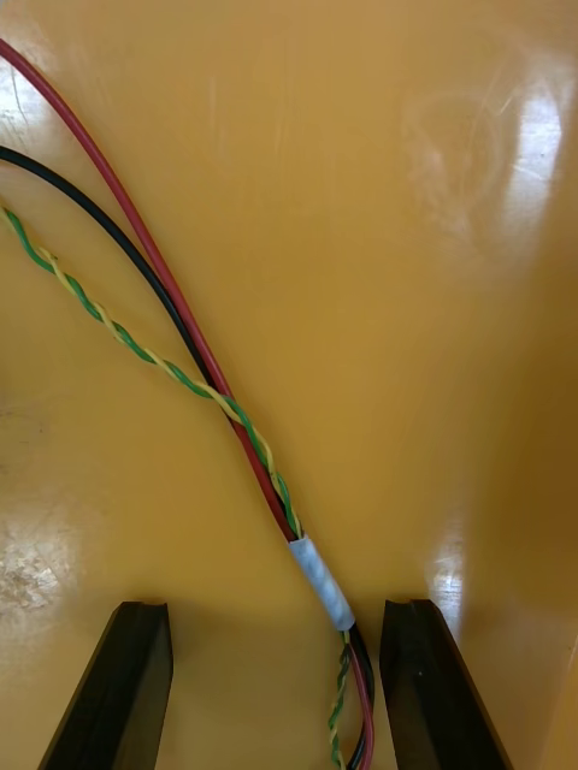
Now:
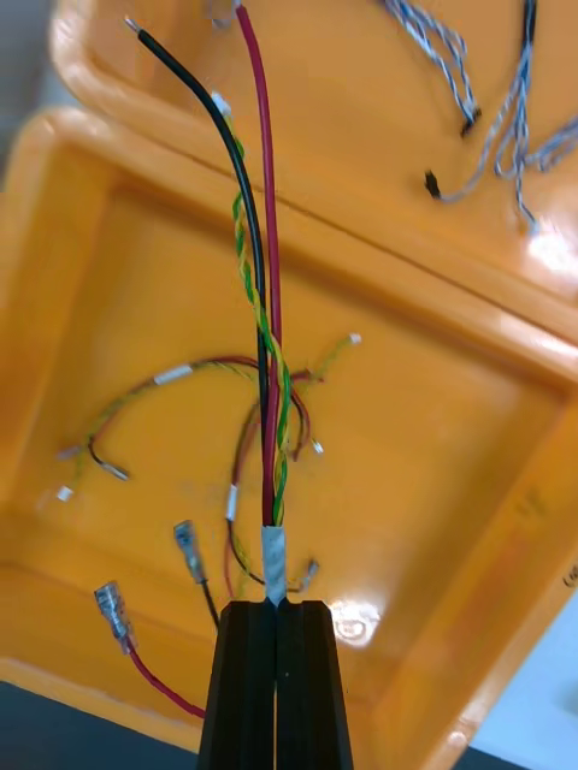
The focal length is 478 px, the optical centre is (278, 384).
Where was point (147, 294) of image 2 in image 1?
out of view
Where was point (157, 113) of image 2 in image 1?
out of view
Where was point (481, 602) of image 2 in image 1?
out of view
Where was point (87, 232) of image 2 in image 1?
out of view
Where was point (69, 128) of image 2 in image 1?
out of view
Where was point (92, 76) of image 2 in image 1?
out of view
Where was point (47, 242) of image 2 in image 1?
out of view
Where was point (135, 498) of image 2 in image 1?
out of view
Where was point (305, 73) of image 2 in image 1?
out of view
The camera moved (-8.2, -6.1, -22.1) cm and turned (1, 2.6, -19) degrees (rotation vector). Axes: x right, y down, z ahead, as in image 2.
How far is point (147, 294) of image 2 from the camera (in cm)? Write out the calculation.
Match in image 1: out of view, so can't triangulate
Estimated depth: about 28.1 cm
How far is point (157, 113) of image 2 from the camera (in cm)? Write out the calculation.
Match in image 1: out of view, so can't triangulate
Estimated depth: about 20.1 cm
